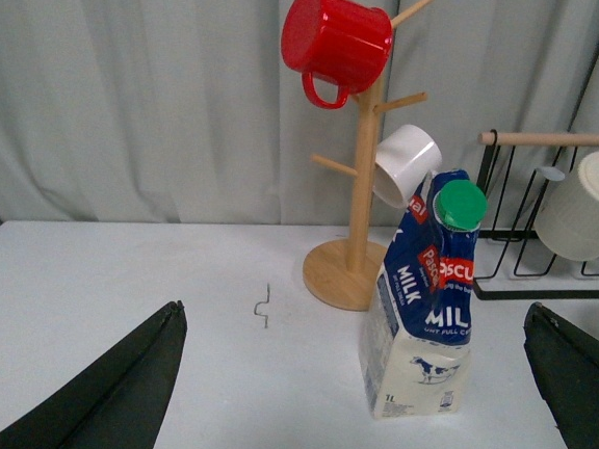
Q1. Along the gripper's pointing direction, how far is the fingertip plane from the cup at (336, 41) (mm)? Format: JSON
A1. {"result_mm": 262}

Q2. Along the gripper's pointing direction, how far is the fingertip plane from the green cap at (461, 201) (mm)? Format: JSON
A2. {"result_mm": 147}

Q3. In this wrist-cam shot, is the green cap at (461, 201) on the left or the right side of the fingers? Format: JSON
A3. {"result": "right"}

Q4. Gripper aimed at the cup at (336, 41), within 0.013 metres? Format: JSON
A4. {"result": false}

